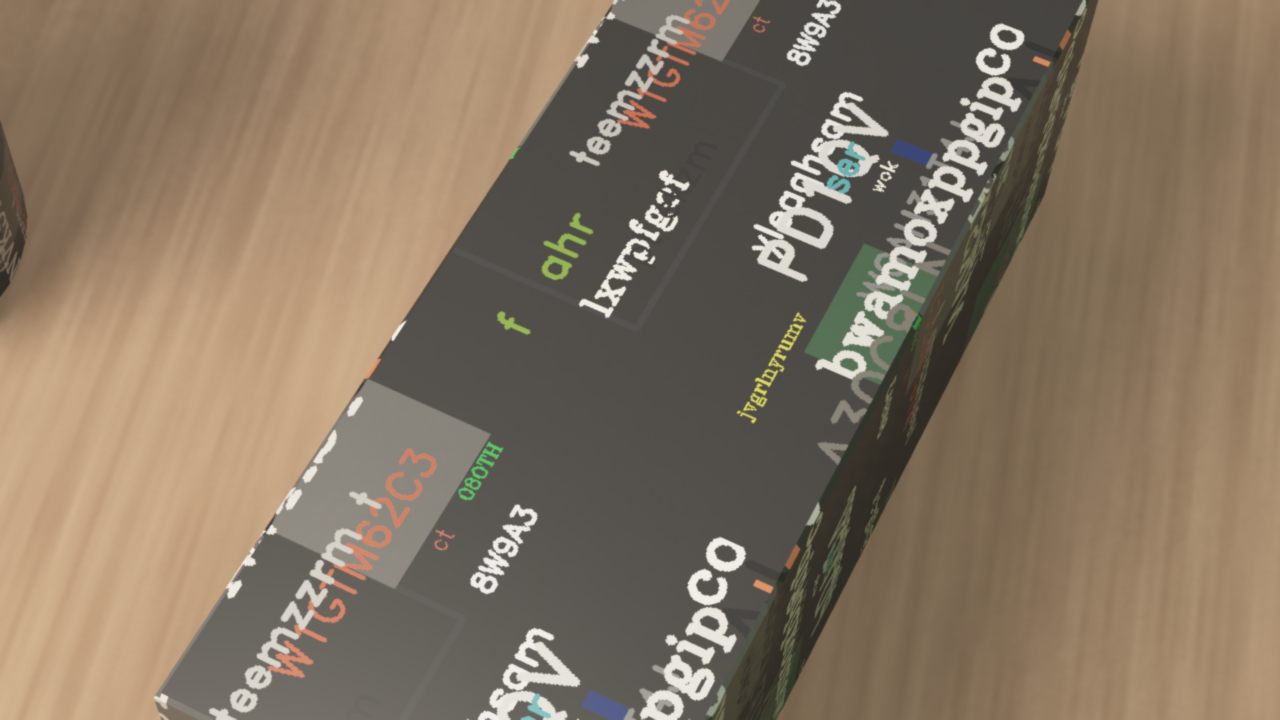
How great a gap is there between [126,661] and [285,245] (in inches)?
3.65

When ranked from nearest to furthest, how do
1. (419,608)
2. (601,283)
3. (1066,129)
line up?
(419,608)
(601,283)
(1066,129)

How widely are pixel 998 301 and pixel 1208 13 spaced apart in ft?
0.294

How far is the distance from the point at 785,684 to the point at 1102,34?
0.173 metres

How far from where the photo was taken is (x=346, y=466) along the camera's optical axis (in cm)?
38.2

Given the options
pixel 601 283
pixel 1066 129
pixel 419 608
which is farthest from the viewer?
pixel 1066 129

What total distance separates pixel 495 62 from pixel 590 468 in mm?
157

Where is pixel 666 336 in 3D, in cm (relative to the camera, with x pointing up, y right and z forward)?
(0.4, 0.4, 39.6)

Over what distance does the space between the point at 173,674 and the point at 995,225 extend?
6.66 inches

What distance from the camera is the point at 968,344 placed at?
48.2 cm

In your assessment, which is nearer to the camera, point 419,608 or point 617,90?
point 419,608

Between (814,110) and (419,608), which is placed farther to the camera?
(814,110)

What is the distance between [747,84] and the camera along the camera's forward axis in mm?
424

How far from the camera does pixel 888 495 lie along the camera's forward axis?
45.9cm

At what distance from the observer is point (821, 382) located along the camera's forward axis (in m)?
0.392

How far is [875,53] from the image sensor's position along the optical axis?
0.428 meters

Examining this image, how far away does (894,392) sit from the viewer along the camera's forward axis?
0.406m

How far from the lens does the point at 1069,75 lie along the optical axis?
0.456 m

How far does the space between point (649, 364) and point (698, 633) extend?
47 millimetres

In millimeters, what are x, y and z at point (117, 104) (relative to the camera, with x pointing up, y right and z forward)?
(52, -107, 508)

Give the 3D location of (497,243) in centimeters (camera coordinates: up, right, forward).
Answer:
(1.9, -2.3, 40.5)

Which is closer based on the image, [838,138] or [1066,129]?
[838,138]

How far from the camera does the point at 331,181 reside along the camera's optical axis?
49.9 cm
